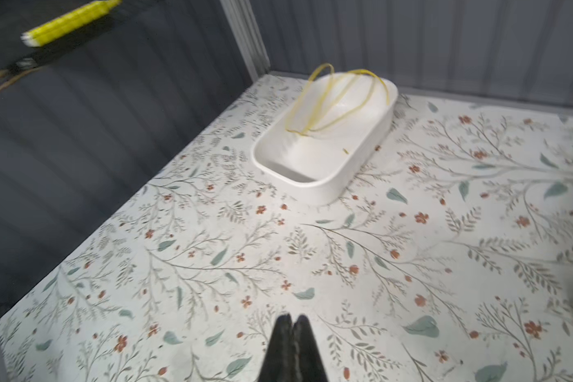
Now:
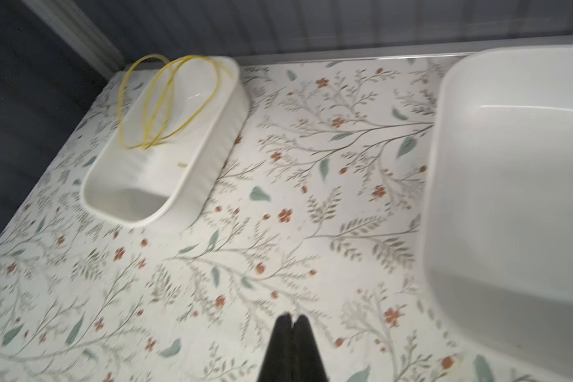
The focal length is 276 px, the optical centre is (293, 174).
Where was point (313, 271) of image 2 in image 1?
[448, 270]
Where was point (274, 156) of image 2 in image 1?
[412, 168]
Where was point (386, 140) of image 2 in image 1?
[533, 180]
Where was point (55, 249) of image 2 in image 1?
[205, 193]
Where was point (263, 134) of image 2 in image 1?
[402, 149]
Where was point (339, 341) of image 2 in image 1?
[474, 334]
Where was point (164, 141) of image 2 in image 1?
[309, 134]
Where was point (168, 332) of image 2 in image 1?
[304, 280]
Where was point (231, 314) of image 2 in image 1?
[364, 282]
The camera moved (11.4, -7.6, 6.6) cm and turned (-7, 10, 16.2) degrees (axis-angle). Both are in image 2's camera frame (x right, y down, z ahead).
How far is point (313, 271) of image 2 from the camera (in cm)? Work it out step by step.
In image 1: (448, 270)
Lens distortion: small
Without the rotation = (448, 270) rotated by (7, -10, -16.2) degrees = (401, 193)
Shift in x = 401 - 313 = 88 px
Pixels from centre = 401 - 293 = 108 px
Depth = (focal length × move right - pixels from centre × move ahead) / shift = (276 × 11.4 - 108 × 6.6) / 88 = (3146.4 - 712.8) / 88 = 2433.6 / 88 = 27.7 cm
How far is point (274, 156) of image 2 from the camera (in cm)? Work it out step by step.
In image 1: (412, 168)
Lens distortion: small
Without the rotation = (412, 168) rotated by (7, -10, -16.2) degrees = (350, 110)
Shift in x = 350 - 274 = 76 px
Pixels from centre = 350 - 293 = 57 px
Depth = (focal length × move right - pixels from centre × move ahead) / shift = (276 × 11.4 - 57 × 6.6) / 76 = (3146.4 - 376.2) / 76 = 2770.2 / 76 = 36.4 cm
